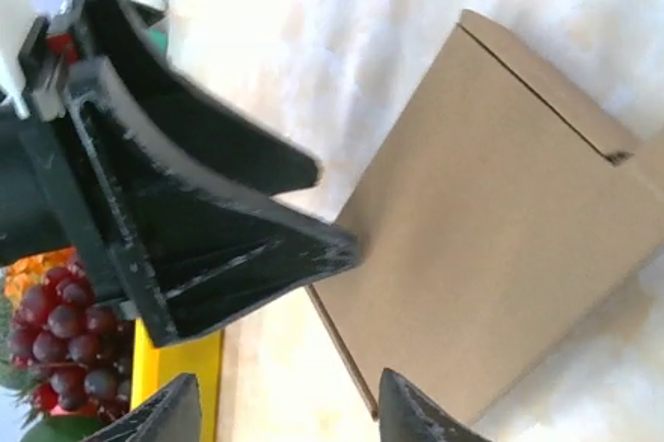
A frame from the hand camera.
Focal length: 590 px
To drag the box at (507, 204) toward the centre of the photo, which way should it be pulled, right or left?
left
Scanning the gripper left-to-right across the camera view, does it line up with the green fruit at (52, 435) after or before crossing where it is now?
before
